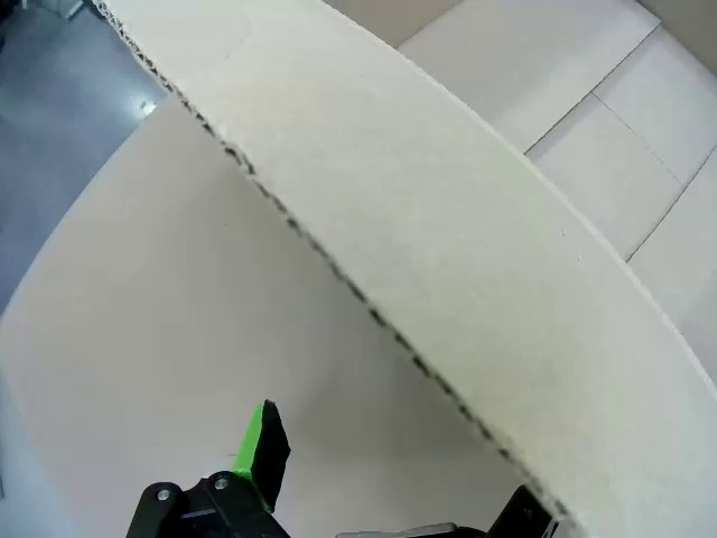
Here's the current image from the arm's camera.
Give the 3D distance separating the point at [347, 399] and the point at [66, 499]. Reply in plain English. Looks like 0.329 meters.
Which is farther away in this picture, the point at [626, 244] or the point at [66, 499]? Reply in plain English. That's the point at [66, 499].
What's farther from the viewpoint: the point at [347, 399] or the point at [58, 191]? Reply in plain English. The point at [58, 191] is deeper.
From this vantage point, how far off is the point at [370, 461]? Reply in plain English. 0.237 meters from the camera.
